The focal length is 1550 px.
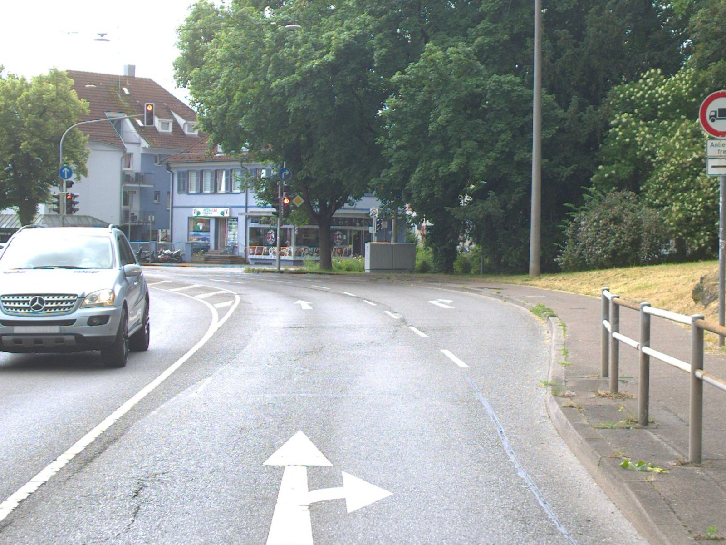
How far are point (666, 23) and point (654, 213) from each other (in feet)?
33.3

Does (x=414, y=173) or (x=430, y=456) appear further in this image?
(x=414, y=173)

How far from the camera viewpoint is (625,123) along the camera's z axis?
5109cm

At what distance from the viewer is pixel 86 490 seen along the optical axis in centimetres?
957

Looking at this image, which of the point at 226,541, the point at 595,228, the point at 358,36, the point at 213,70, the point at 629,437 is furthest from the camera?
the point at 213,70

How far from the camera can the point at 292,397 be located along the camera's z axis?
15.4 metres

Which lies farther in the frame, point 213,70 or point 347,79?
point 213,70

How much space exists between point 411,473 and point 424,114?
137ft

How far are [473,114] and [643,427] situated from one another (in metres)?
39.2

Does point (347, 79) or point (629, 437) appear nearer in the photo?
point (629, 437)

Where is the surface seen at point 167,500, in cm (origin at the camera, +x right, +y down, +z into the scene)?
(-115, 133, 916)

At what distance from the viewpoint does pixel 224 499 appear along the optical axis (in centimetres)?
928

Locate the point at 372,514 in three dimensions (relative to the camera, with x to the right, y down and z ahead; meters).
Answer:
(0.06, 1.36, 8.80)

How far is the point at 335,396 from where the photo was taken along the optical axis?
50.3ft

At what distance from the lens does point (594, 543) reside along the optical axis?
8.10 meters

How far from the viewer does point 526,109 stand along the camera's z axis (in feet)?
177

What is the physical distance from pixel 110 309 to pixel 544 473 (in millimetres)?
9814

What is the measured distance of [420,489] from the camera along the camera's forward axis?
9707mm

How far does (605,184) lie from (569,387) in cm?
4097

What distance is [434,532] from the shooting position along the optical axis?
8281 millimetres

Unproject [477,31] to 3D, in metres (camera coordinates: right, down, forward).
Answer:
(4.02, -8.43, 54.73)

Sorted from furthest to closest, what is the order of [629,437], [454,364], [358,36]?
[358,36], [454,364], [629,437]

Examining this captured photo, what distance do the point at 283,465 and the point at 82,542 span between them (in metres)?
2.92
